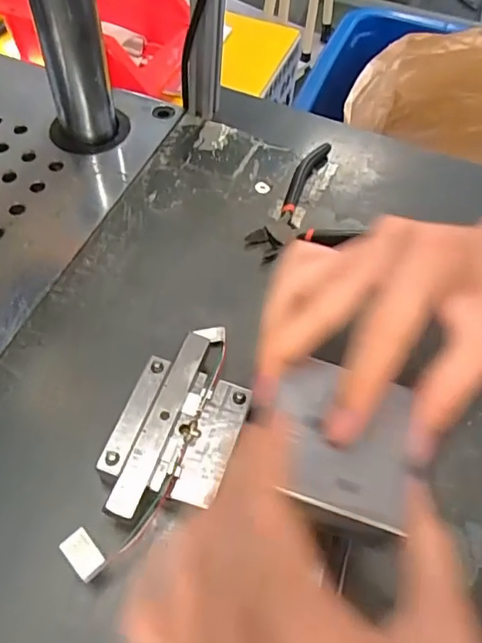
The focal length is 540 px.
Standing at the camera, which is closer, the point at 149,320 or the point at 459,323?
the point at 459,323

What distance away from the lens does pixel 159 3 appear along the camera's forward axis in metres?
0.525

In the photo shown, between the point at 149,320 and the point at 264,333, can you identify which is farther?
the point at 149,320

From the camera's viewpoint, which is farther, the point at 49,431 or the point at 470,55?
the point at 470,55

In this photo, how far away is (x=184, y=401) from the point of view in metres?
0.284

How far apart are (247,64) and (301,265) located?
0.485 meters

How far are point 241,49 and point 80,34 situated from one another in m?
0.333

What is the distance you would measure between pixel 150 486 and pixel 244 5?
2.055 m

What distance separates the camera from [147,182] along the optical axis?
0.399m

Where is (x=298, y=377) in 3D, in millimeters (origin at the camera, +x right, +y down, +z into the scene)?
(25, 24, 241)

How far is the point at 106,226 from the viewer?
14.69 inches

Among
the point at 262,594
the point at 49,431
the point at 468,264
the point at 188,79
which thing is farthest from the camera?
the point at 188,79

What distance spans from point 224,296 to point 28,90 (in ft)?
0.891

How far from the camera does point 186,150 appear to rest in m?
0.422

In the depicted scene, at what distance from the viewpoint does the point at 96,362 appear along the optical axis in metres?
0.322

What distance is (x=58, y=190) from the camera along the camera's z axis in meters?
0.391

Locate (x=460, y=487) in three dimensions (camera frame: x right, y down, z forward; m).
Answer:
(0.117, 0.088, 0.298)

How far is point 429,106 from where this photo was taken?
0.923 meters

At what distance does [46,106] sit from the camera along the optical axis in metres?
0.437

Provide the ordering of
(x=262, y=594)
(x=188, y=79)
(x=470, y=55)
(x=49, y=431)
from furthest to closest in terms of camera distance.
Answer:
1. (x=470, y=55)
2. (x=188, y=79)
3. (x=49, y=431)
4. (x=262, y=594)

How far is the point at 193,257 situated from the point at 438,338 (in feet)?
0.596

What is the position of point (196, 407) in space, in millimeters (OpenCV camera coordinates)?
(-23, 44, 284)

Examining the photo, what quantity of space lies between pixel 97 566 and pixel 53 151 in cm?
30.4
